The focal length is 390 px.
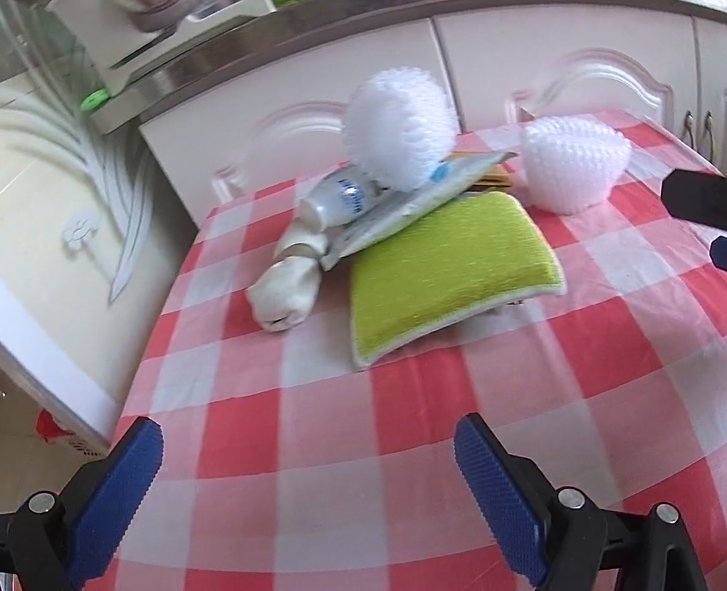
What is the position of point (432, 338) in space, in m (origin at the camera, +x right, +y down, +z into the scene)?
(0.041, 0.025, 0.228)

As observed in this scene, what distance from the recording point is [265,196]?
1.466 feet

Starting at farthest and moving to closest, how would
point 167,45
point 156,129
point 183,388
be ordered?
point 156,129 → point 167,45 → point 183,388

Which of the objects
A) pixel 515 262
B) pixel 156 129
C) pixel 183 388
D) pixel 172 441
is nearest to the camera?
pixel 515 262

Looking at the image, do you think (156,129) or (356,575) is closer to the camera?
(356,575)

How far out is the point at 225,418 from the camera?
224 mm

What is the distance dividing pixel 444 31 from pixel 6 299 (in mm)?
552

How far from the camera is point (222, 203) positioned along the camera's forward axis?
51.4cm

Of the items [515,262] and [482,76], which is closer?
[515,262]

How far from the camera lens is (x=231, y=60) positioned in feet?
1.191

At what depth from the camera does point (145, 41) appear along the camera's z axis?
322 millimetres

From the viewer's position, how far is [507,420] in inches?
6.97

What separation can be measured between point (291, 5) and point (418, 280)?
338mm

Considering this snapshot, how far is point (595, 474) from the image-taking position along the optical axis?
14.2 cm

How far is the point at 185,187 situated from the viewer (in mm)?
495

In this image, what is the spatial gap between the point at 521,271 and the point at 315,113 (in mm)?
349

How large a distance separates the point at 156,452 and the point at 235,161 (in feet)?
1.482

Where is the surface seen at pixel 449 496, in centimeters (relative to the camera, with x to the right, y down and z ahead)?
(4.2, 9.1, 15.8)

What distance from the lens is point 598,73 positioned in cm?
36.9

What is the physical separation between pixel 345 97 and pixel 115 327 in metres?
0.431

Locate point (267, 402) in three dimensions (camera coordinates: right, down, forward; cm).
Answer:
(-5.8, 6.6, 22.6)

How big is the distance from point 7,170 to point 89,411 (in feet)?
1.032
